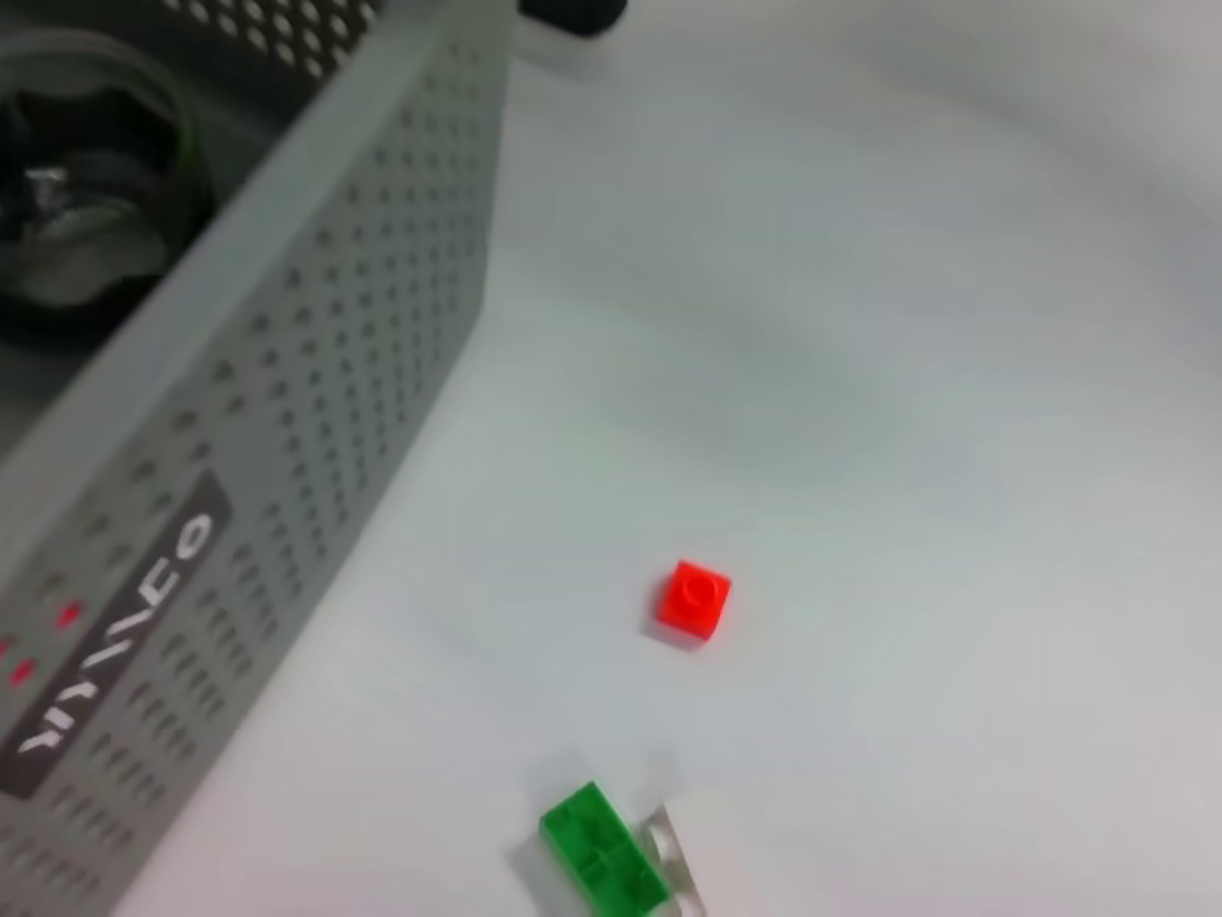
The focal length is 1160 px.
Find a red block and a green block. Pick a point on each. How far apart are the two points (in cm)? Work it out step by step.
Red block: at (692, 598), depth ≈ 30.5 cm
Green block: at (606, 845), depth ≈ 27.4 cm
Offset in the image plane ≈ 5.9 cm
Depth offset = 30.5 - 27.4 = 3.1 cm
Total distance = √(offset in the image plane² + depth offset²) = √(5.9² + 3.1²) = 6.7 cm
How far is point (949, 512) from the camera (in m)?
0.338
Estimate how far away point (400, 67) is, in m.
0.183
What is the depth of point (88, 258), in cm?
30.7
